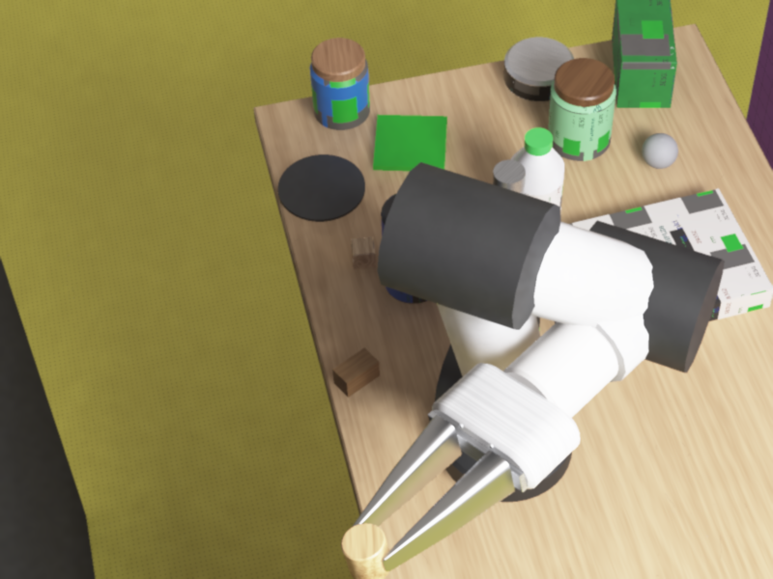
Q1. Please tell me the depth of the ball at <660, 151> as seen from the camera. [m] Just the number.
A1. 1.92

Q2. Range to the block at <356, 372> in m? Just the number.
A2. 1.75

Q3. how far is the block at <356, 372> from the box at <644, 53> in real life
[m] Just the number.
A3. 0.54

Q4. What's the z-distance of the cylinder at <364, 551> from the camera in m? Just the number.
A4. 1.30

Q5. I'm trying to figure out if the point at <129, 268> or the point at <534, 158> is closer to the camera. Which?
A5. point at <534, 158>

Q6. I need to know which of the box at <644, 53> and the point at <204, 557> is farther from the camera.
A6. point at <204, 557>

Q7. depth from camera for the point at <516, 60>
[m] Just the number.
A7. 2.02

